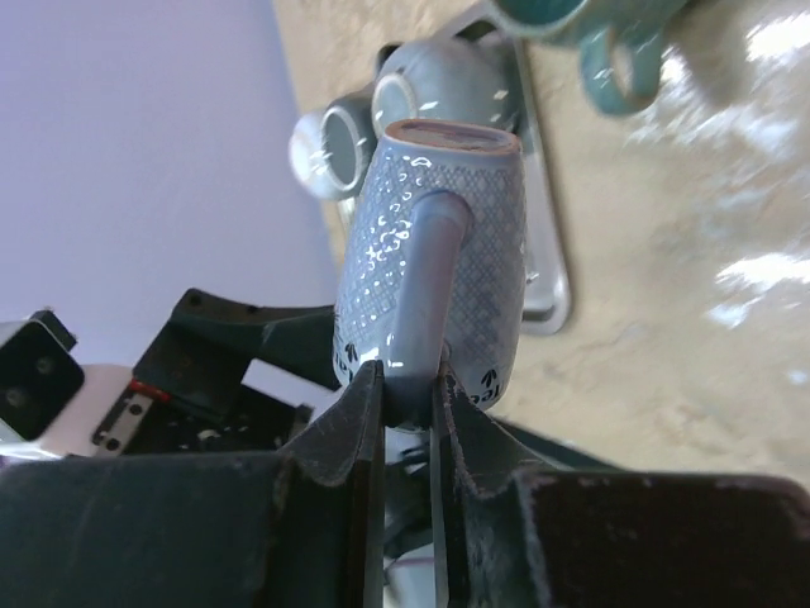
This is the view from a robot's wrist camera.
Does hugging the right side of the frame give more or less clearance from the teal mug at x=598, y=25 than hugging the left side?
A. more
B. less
B.

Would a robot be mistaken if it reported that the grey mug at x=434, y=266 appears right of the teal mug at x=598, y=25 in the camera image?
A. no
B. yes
B.

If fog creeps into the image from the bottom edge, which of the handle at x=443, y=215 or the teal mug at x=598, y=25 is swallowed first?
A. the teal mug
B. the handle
B.

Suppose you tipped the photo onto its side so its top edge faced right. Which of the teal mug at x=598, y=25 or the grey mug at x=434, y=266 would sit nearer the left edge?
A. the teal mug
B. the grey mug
B.

